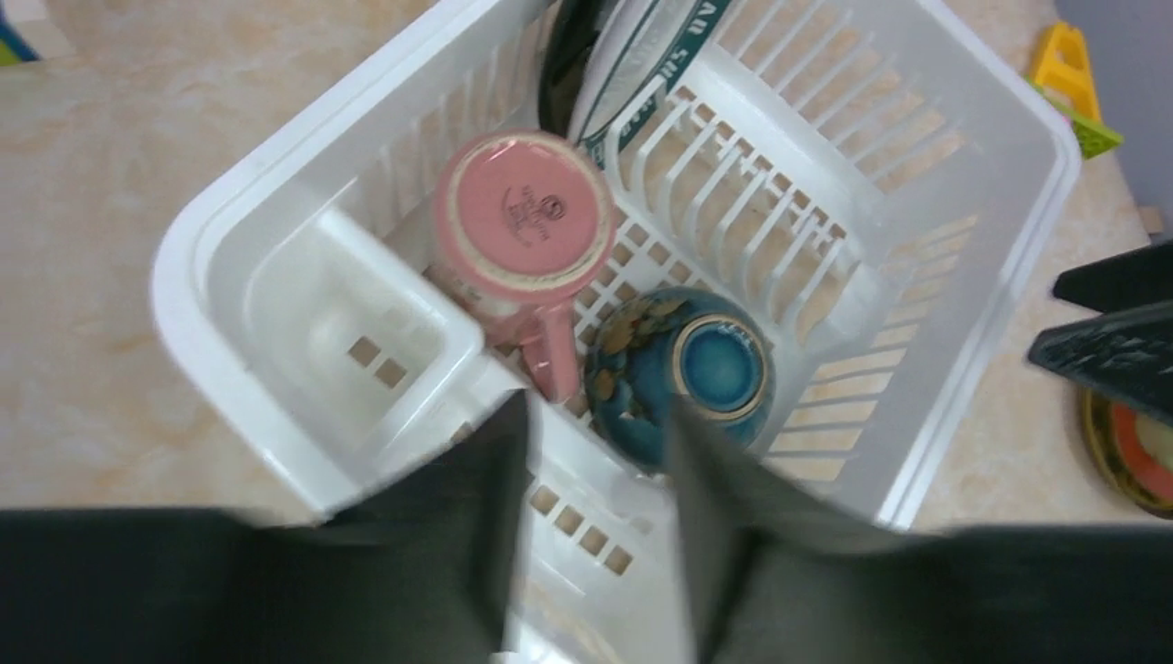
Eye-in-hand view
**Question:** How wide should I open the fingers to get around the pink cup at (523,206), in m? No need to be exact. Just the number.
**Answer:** 0.07

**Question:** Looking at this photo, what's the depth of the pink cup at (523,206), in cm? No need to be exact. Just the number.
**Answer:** 28

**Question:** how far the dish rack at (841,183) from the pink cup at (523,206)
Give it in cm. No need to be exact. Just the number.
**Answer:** 31

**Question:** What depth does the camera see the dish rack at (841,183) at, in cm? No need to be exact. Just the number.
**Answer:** 47

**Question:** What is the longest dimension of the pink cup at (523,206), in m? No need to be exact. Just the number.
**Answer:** 0.11

